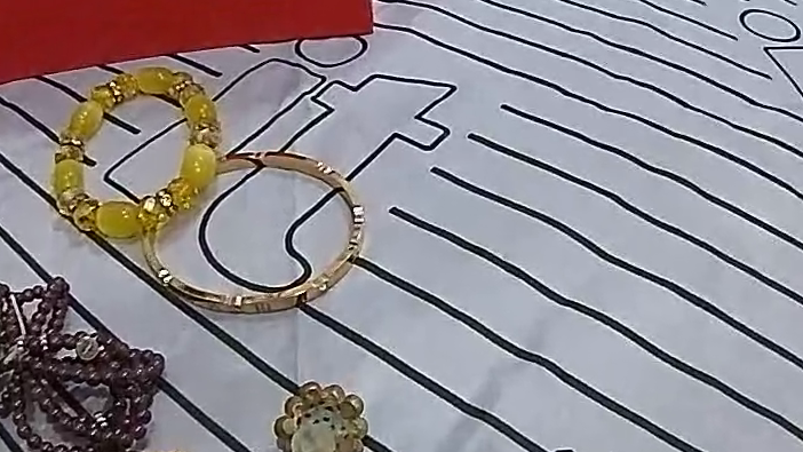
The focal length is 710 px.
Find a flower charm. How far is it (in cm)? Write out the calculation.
Pixel: (323, 428)
Endpoints: (278, 441), (363, 413)
Apparent size = sqrt((363 - 278)**2 + (441 - 413)**2) = 89 px
True size ~ 1.9 cm
Depth = focal length * true size / apparent size = 710 * 1.9 / 89 = 15.2 cm
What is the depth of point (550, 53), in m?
0.227
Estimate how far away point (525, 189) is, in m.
0.187
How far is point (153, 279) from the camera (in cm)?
18.4
